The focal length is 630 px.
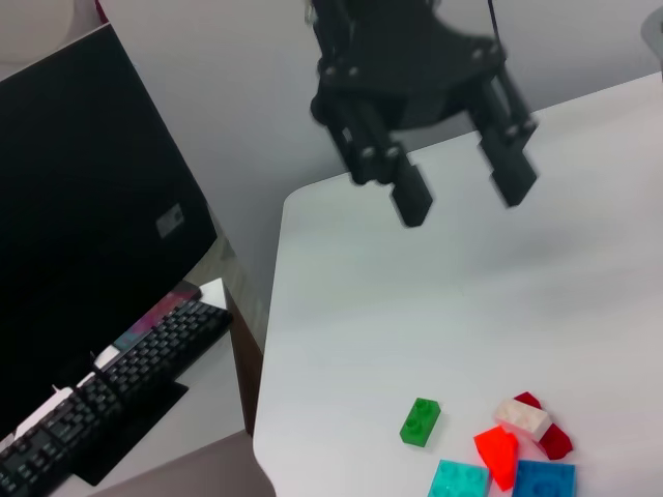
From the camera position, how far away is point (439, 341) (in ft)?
1.57

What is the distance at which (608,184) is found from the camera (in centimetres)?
56.5

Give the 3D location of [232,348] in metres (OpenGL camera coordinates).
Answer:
(-0.151, -0.138, -0.903)

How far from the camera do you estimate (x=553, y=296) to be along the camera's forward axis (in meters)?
0.48

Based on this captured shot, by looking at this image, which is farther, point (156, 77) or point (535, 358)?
point (156, 77)

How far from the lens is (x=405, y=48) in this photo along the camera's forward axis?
0.36 m

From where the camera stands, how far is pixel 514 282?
0.50m

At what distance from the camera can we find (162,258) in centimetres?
90.0

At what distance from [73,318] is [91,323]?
0.094 feet

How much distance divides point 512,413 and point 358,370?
0.441 feet

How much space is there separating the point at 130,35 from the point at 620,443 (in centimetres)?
62.5

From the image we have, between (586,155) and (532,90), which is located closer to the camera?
(586,155)

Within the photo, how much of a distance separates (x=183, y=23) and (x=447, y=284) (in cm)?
41.4

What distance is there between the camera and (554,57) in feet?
2.39

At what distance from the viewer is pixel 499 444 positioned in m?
0.38

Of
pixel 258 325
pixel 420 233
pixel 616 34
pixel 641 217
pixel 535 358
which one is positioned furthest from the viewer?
pixel 258 325

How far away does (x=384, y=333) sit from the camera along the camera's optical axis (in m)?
0.51

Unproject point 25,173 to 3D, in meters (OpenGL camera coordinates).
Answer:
(-0.352, 0.089, -0.714)

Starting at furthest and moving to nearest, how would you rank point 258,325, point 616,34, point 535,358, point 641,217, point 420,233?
1. point 258,325
2. point 616,34
3. point 420,233
4. point 641,217
5. point 535,358

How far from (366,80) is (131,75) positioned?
0.55 meters

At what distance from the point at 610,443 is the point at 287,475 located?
20.5 centimetres

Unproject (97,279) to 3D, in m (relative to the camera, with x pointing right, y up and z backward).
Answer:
(-0.308, -0.034, -0.812)

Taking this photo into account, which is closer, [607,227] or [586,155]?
[607,227]
